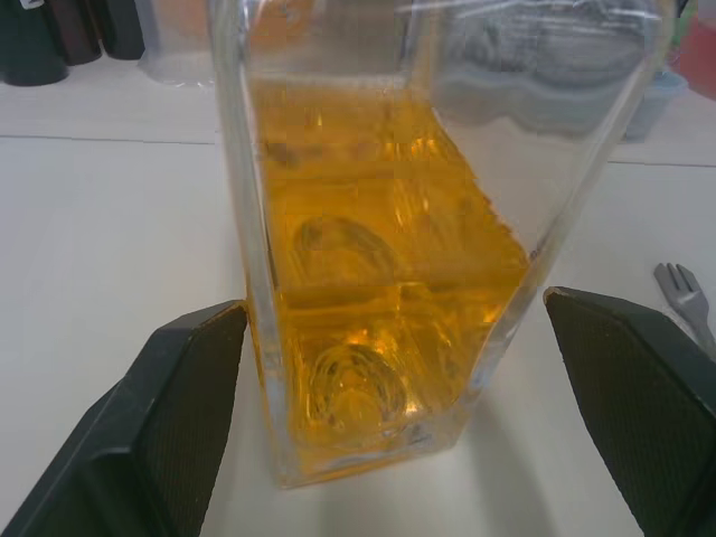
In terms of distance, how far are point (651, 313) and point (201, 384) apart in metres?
0.077

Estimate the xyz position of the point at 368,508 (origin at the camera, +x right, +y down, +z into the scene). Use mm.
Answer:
(3, 62, 113)

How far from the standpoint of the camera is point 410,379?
4.61 inches

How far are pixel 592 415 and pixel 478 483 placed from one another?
0.051 metres

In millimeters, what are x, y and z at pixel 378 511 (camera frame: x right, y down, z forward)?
(5, 63, 113)

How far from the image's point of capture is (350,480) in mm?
118

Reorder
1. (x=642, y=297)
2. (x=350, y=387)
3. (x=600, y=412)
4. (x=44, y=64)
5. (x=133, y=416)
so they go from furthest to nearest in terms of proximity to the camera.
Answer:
(x=44, y=64) > (x=642, y=297) > (x=350, y=387) > (x=600, y=412) > (x=133, y=416)

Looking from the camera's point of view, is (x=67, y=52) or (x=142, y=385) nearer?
(x=142, y=385)

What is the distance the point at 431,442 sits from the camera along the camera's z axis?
0.125m

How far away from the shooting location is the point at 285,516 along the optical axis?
10.9 cm

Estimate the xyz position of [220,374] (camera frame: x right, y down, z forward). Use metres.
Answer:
(-0.025, 0.019, 0.081)

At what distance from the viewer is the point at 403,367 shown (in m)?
0.116

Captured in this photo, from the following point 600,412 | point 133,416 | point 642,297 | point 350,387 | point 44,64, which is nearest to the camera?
point 133,416

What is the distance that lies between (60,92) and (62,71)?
0.058 ft

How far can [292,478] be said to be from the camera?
114 millimetres

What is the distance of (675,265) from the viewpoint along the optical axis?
0.192m

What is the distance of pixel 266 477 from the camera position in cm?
11.5

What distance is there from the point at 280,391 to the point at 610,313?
73 mm

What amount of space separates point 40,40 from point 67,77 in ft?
0.113

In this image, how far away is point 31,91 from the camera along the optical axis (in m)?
0.276

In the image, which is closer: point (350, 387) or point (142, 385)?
point (142, 385)

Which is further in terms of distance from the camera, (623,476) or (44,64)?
(44,64)

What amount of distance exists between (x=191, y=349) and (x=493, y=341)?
9.0cm
